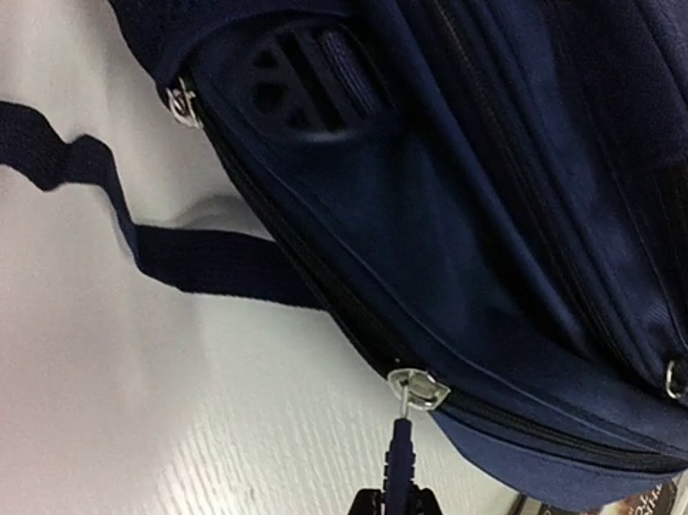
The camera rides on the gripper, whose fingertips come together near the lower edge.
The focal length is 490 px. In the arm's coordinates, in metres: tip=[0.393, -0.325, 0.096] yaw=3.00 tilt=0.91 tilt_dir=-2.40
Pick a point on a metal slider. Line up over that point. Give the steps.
Metal slider: at (416, 387)
Spot straight below the gripper: (243, 440)
Error right in the picture ≈ 0.007 m
Error up in the picture ≈ 0.025 m
Picture right, in the arm's axes = (cos(yaw), sin(yaw)) = (cos(3.00), sin(3.00)) = (-0.990, 0.141)
Picture up, in the arm's axes = (-sin(yaw), cos(yaw)) = (-0.141, -0.990)
Move = error right · picture right + error up · picture up = 0.007 · (-0.990, 0.141) + 0.025 · (-0.141, -0.990) = (-0.010, -0.024) m
Goal = tip + move = (0.393, -0.325) + (-0.010, -0.024) = (0.383, -0.349) m
Length of the move = √((-0.010)² + (-0.024)²) = 0.026 m
Lined up already (within 0.02 m)? 0.026 ≥ 0.02, so no
